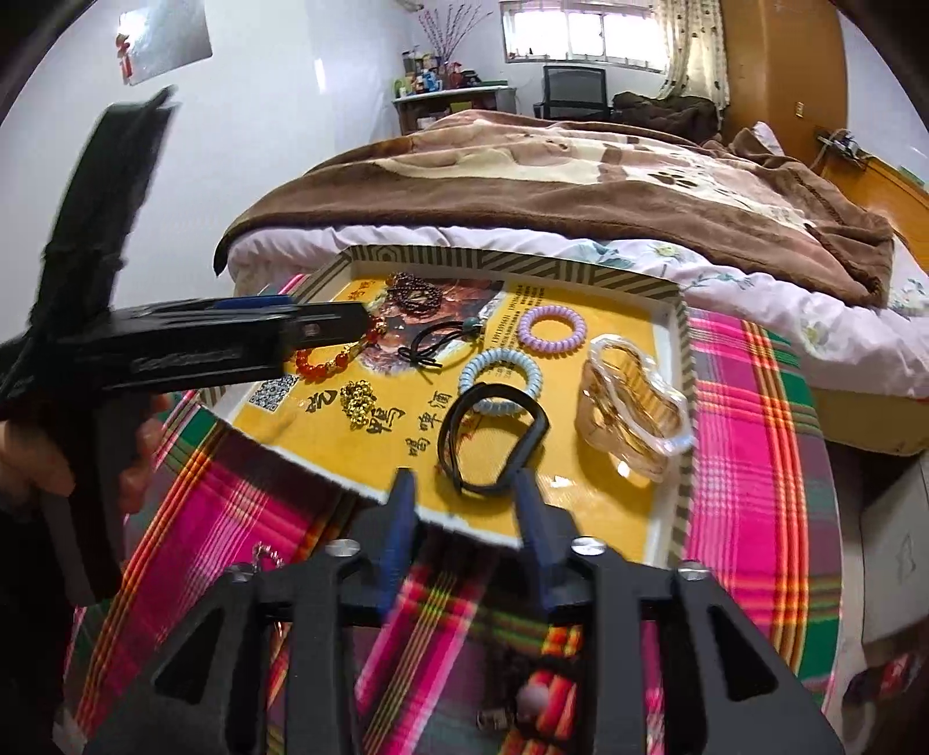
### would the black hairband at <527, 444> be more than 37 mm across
Yes

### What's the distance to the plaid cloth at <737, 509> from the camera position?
153 mm

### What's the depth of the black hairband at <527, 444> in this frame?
179 mm

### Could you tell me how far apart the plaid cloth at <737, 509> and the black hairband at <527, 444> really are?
135 mm

